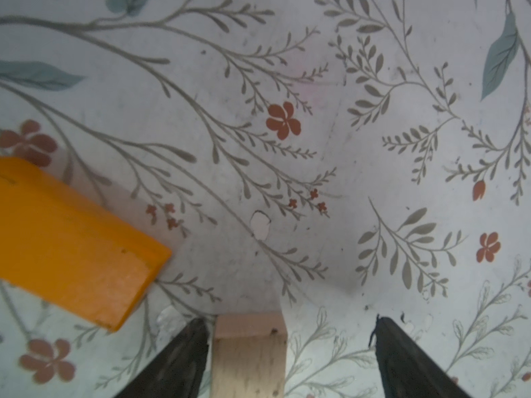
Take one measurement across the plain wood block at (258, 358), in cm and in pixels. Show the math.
Physical span ≈ 2.8 cm
Opposite edges: (210, 358), (286, 358)
Apparent span = 286 − 210 = 76 px
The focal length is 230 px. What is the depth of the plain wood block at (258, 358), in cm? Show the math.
Distance from the camera = focal length × physical span / apparent span = 230 × 2.8 / 76 = 8.5 cm
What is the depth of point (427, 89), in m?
0.108
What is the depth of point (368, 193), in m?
0.108
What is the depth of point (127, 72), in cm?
8.3
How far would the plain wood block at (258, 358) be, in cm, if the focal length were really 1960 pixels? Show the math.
Distance from the camera = focal length × physical span / apparent span = 1960 × 2.8 / 76 = 72.2 cm
